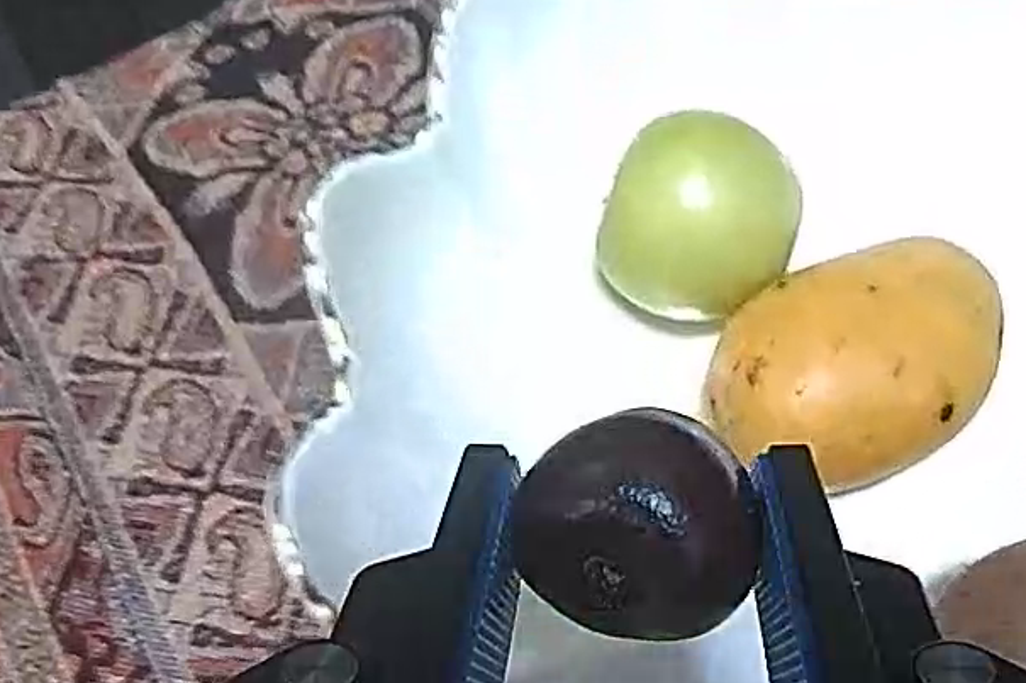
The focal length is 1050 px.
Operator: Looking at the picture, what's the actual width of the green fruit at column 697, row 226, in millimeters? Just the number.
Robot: 41
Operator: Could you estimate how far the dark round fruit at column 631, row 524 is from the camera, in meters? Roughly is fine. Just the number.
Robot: 0.10
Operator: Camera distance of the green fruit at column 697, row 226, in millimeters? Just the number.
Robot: 218
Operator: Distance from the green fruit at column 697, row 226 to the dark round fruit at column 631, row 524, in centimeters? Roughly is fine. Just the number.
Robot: 12
